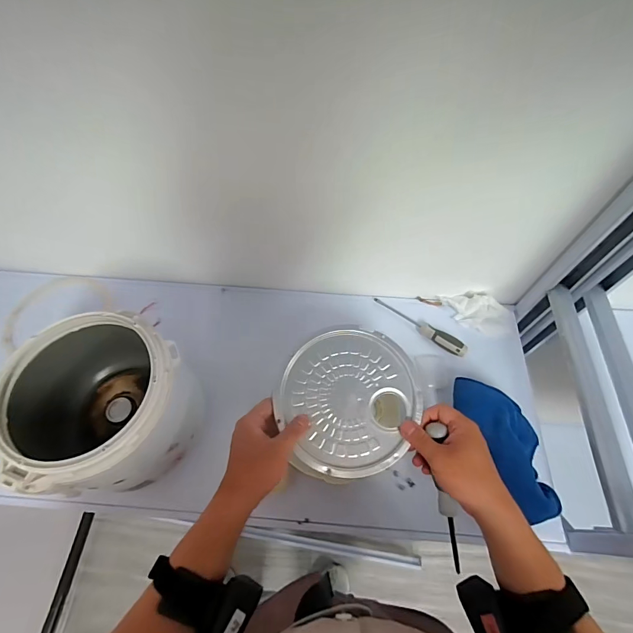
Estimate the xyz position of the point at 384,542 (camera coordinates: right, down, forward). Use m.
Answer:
(0.239, 0.798, 1.287)

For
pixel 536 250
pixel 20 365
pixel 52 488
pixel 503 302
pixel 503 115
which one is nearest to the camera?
pixel 52 488

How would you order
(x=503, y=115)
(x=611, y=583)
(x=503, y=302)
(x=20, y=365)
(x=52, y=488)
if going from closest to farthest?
1. (x=52, y=488)
2. (x=20, y=365)
3. (x=503, y=115)
4. (x=503, y=302)
5. (x=611, y=583)

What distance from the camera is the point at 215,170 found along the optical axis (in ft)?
2.11

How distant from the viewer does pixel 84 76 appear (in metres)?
0.59

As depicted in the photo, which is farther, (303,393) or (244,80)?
(244,80)

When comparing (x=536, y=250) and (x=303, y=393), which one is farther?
(x=536, y=250)

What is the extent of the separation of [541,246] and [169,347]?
58.2 cm

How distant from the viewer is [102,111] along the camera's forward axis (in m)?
0.59

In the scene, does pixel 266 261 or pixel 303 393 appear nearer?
pixel 303 393

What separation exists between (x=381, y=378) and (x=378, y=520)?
222mm

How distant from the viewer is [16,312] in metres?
0.70

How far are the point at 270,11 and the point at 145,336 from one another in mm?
487

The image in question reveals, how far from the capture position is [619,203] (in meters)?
0.48

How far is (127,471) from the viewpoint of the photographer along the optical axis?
44.2 centimetres

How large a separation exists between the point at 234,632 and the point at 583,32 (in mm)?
747

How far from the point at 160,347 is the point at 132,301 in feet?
0.93

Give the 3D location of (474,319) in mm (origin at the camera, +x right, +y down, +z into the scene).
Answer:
(292, 6, 673)

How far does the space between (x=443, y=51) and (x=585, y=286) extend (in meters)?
0.42

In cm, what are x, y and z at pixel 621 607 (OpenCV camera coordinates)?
(111.2, 106.1, 133.1)

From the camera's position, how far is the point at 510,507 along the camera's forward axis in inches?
14.74

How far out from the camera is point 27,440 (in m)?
0.48

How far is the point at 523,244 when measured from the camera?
1.980 ft
